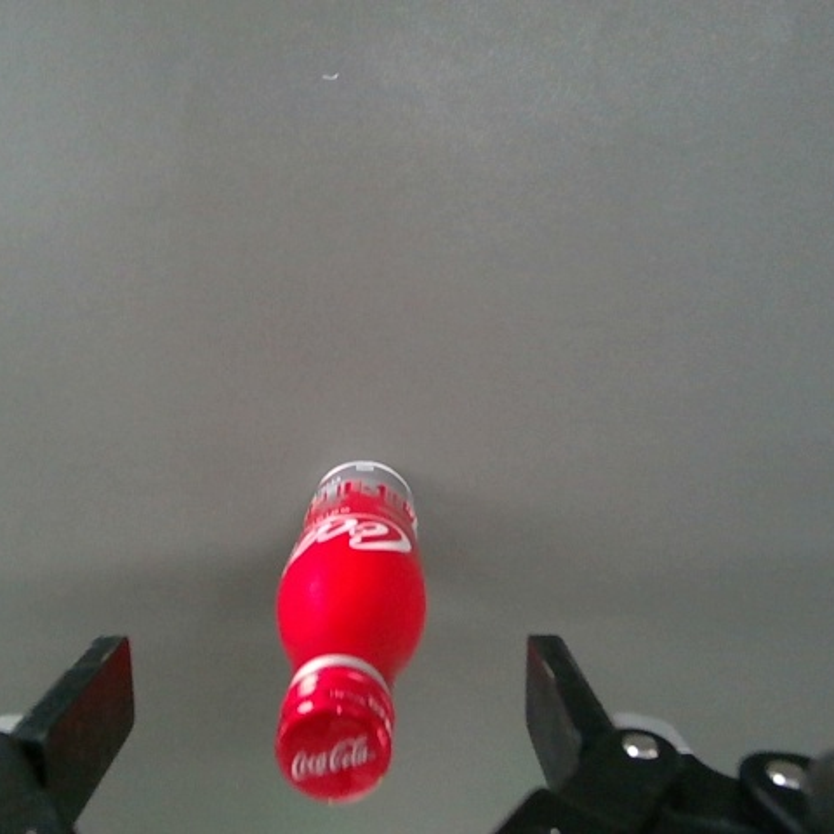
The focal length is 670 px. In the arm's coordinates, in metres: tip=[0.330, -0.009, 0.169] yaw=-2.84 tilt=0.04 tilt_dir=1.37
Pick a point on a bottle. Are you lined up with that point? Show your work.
Bottle: pixel (351, 600)
Where the gripper would land: (341, 534)
Offset right in the image ≈ 0.005 m
Offset up in the image ≈ -0.011 m
Image right, in the arm's axes = (cos(yaw), sin(yaw)) = (cos(-2.84), sin(-2.84)) = (-0.955, -0.297)
Image up, in the arm's axes = (-sin(yaw), cos(yaw)) = (0.297, -0.955)
Move = offset right × image right + offset up × image up = 0.005 × (-0.955, -0.297) + (-0.011) × (0.297, -0.955) = (-0.008, 0.009) m
Goal = tip + move = (0.330, -0.009) + (-0.008, 0.009) = (0.322, 0.000) m
Length of the move = √((-0.008)² + 0.009²) = 0.012 m
Lined up (within 0.02 m)? 0.012 < 0.02, so yes
